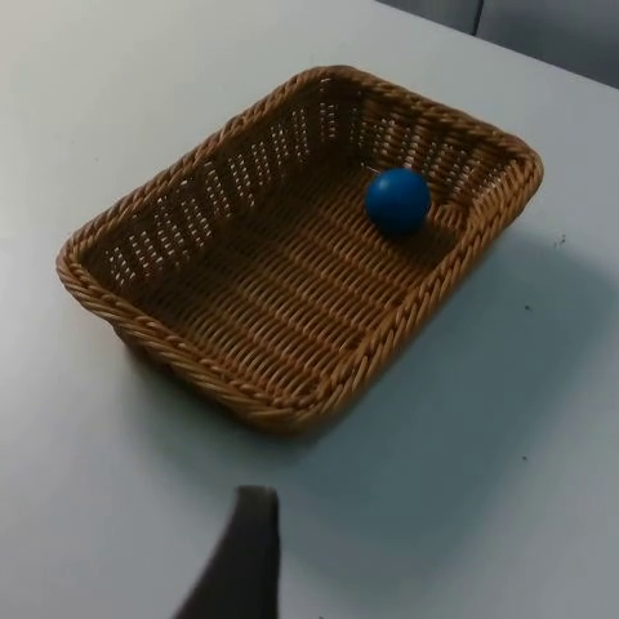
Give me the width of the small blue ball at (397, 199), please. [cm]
Just about 4.4 cm.

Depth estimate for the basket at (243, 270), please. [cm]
The basket at (243, 270) sits about 54.2 cm away.

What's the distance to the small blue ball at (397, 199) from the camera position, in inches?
That's 21.2 in.

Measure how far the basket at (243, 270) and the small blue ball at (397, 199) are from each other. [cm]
I'd say 11.6 cm.

